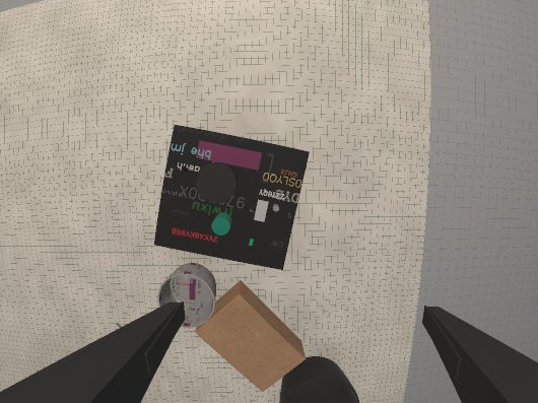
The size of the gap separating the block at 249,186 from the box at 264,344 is 4 centimetres.
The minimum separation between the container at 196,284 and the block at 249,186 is 2 centimetres.
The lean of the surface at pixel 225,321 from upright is 90°.
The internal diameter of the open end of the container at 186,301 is 6 centimetres.
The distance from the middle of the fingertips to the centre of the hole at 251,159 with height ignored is 5 centimetres.
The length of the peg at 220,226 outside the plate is 3 centimetres.
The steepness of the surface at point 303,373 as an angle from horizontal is 84°.
